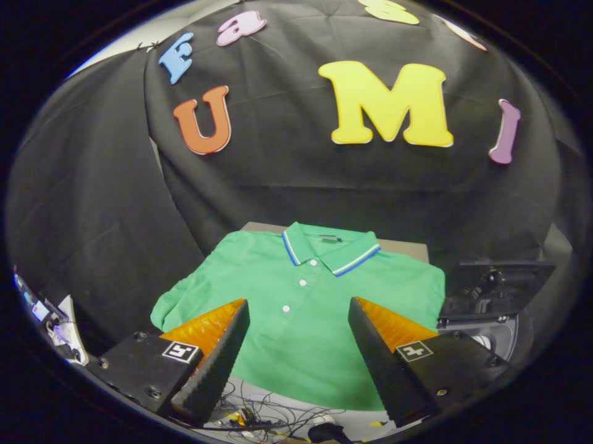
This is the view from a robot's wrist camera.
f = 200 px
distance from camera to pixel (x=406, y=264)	256 mm
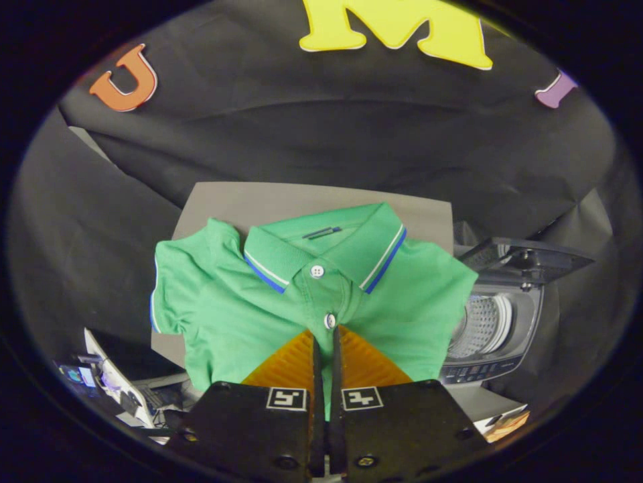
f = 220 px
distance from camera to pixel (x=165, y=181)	785 mm
